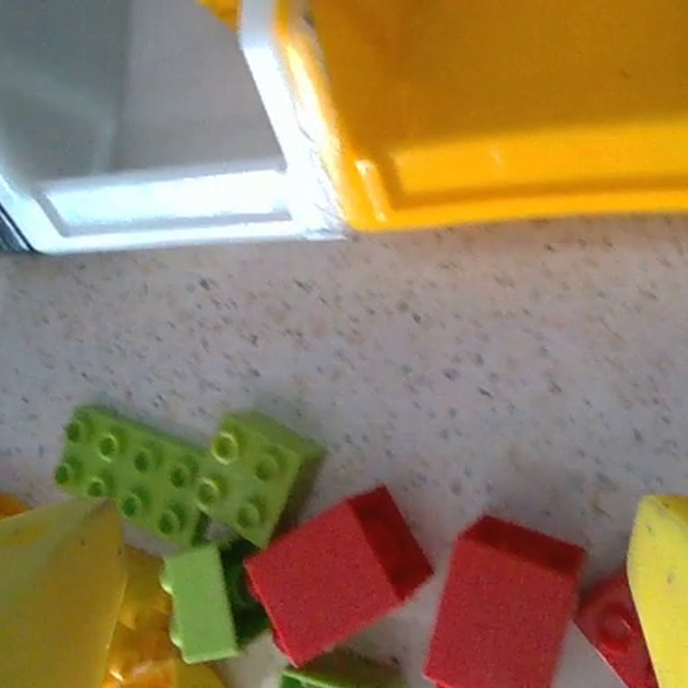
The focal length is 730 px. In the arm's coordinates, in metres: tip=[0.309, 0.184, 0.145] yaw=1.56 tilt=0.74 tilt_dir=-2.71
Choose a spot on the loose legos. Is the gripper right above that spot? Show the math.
Loose legos: pixel (325, 564)
Spot straight below the gripper: (538, 461)
Error right in the picture ≈ -0.056 m
Error up in the picture ≈ -0.028 m
Picture right, in the arm's axes = (cos(yaw), sin(yaw)) = (cos(1.56), sin(1.56)) = (0.011, 1.000)
Picture up, in the arm's axes = (-sin(yaw), cos(yaw)) = (-1.000, 0.011)
Move = error right · picture right + error up · picture up = -0.056 · (0.011, 1.000) + (-0.028) · (-1.000, 0.011) = (0.027, -0.056) m
Target = tip + move = (0.309, 0.184) + (0.027, -0.056) = (0.336, 0.128) m
Distance to move = √(0.027² + (-0.056)²) = 0.062 m
Lined up (within 0.02 m)? 0.062 ≥ 0.02, so no
